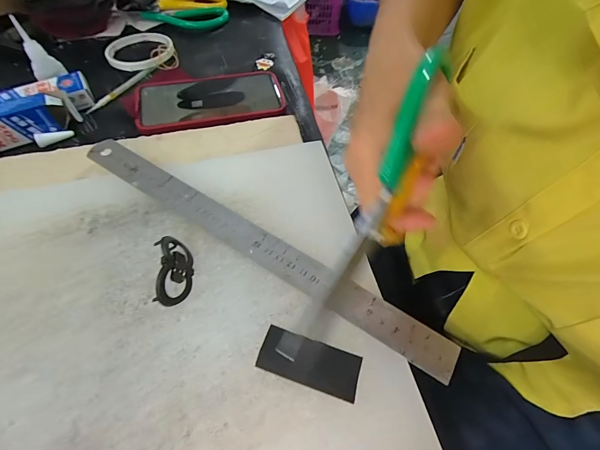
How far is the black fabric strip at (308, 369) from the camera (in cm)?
19.3
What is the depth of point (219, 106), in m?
0.369
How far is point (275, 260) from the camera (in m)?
0.238
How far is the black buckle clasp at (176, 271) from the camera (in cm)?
21.2
